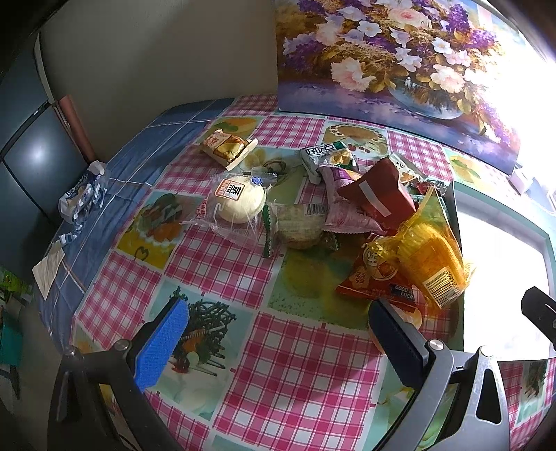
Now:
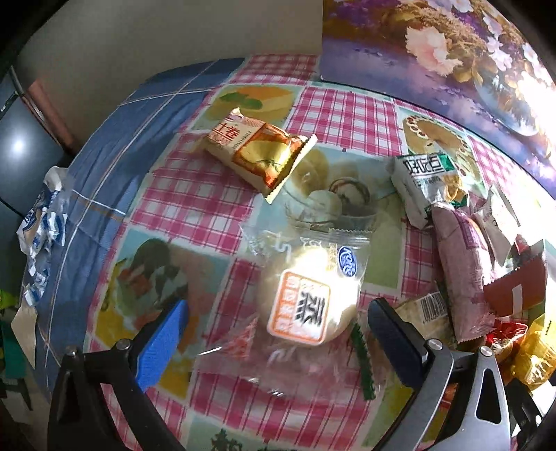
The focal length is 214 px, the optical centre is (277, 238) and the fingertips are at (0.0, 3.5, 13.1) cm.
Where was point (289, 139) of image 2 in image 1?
[241, 141]
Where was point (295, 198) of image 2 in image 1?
[243, 170]
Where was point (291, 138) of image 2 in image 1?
[242, 141]
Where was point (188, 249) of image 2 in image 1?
[186, 195]
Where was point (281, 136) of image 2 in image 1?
[238, 140]
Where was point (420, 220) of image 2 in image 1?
[314, 178]
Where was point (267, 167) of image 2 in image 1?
[228, 154]
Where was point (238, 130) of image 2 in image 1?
[217, 139]
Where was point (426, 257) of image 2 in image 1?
[317, 193]
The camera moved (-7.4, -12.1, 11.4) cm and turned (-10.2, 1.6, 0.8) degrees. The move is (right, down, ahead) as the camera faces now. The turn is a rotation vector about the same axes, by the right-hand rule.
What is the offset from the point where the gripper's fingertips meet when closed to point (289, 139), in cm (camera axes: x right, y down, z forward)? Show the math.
Same point in image 1: (241, 141)
Lens distortion: too large to triangulate
Depth ≈ 15.3 cm
Right of the camera ≈ 1.0 cm
Down from the camera ≈ -7.7 cm
From the fingertips = (right, down, depth) − fingertips = (1.0, -7.7, 15.3) − (0.0, 3.5, 13.1) = (1.0, -11.2, 2.2) cm
Between the fingers? no
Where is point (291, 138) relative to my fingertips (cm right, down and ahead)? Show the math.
Same point in image 1: (242, 141)
Lens distortion: too large to triangulate
Depth ≈ 15.3 cm
Right of the camera ≈ 1.1 cm
Down from the camera ≈ -7.8 cm
From the fingertips = (right, down, depth) − fingertips = (1.1, -7.8, 15.3) − (0.0, 3.5, 13.1) = (1.1, -11.3, 2.2) cm
Between the fingers? no
